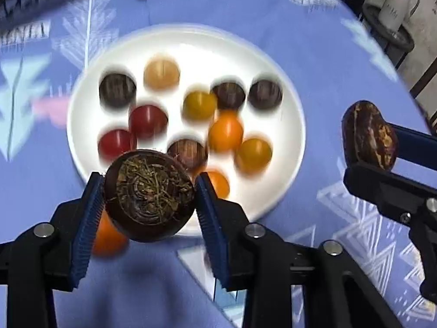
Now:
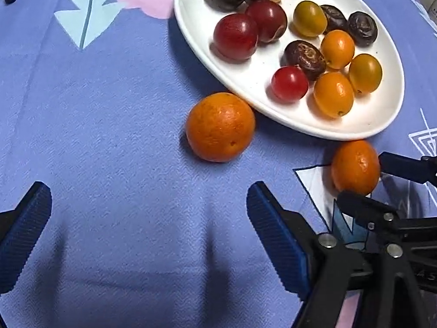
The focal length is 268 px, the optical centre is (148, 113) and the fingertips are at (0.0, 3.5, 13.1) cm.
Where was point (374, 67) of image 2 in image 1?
[262, 147]
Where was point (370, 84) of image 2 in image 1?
[259, 163]
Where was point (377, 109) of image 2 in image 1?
[268, 184]
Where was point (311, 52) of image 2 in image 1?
[191, 151]
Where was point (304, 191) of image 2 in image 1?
[185, 271]
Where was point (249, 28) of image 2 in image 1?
[123, 140]
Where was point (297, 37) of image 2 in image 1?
[187, 123]
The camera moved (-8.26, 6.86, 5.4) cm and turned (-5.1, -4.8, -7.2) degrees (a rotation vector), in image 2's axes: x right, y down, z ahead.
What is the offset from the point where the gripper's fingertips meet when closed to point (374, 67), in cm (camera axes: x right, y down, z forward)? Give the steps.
In image 1: (262, 147)
Lens distortion: too large to triangulate
Depth: about 17.4 cm
Right of the camera: about 20.4 cm
Down from the camera: about -4.1 cm
From the fingertips = (right, down, depth) - fingertips = (20.4, -4.1, 17.4) - (0.0, 3.5, 13.1) = (20.4, -7.6, 4.3) cm
If I closed now, would that point be between the fingertips? no
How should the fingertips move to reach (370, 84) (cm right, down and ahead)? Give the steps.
In image 1: (259, 163)
Lens distortion: too large to triangulate
Depth: about 17.8 cm
Right of the camera: about 20.0 cm
Down from the camera: about -2.6 cm
From the fingertips = (right, down, depth) - fingertips = (20.0, -2.6, 17.8) - (0.0, 3.5, 13.1) = (20.0, -6.1, 4.7) cm
If I closed now, would that point be between the fingertips? no
